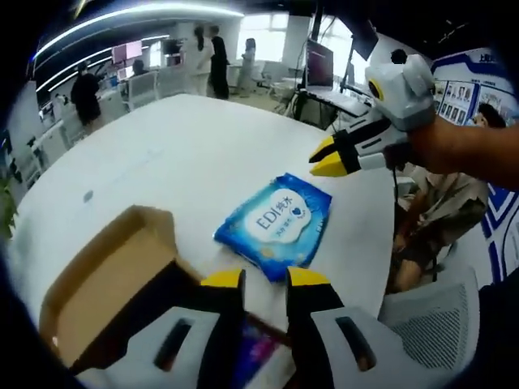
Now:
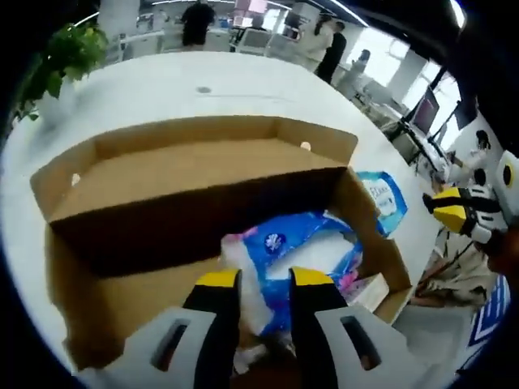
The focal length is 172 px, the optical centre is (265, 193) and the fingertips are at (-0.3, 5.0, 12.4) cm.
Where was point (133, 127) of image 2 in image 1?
[57, 280]
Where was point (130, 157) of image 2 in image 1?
[69, 305]
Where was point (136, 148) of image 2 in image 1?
[68, 296]
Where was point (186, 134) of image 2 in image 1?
[84, 269]
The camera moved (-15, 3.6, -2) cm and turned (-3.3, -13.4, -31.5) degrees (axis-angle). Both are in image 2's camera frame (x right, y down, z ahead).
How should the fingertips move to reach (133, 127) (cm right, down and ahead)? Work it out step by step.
In image 1: (57, 280)
Lens distortion: too large to triangulate
Depth by eye ≈ 16.6 cm
Right of the camera ≈ -17.8 cm
Down from the camera ≈ -8.8 cm
Offset = (right, down, depth) - fingertips = (-17.8, -8.8, 16.6) - (-0.3, 5.0, 12.4) = (-17.5, -13.8, 4.2) cm
Between the fingers? no
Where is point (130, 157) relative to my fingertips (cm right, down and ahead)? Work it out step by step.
In image 1: (69, 305)
Lens distortion: too large to triangulate
Depth by eye ≈ 16.6 cm
Right of the camera ≈ -17.3 cm
Down from the camera ≈ -4.6 cm
Offset = (right, down, depth) - fingertips = (-17.3, -4.6, 16.6) - (-0.3, 5.0, 12.4) = (-17.0, -9.6, 4.2) cm
Between the fingers? no
